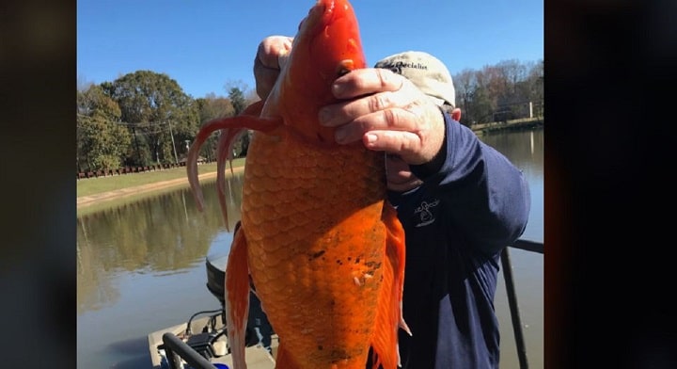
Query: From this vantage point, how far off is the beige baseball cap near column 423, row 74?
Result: 58.0 in
